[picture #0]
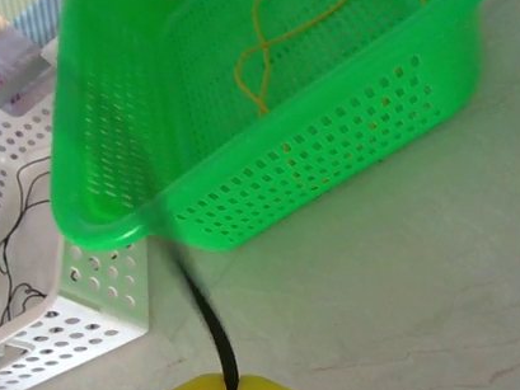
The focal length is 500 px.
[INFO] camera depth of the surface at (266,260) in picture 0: 12 in
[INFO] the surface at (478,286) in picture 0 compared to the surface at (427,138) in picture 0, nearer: The surface at (478,286) in picture 0
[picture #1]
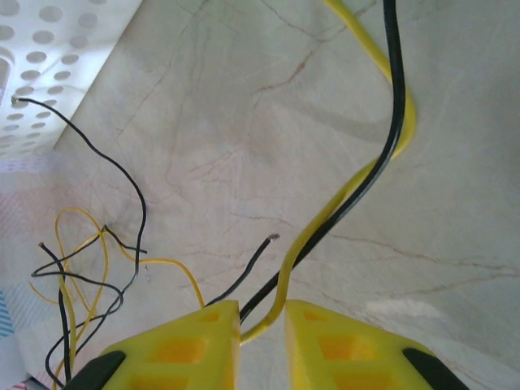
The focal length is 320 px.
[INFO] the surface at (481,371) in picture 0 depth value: 8 in
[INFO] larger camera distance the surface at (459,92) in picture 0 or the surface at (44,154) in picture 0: The surface at (44,154) in picture 0
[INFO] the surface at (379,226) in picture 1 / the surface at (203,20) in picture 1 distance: 4 in
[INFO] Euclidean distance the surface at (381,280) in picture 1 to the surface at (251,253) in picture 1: 2 in
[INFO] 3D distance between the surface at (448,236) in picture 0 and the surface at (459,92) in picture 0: 3 in
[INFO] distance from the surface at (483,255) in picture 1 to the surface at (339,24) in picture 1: 3 in
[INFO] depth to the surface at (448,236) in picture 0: 10 in
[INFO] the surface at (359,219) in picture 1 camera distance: 4 in
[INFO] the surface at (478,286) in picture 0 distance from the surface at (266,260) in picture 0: 5 in
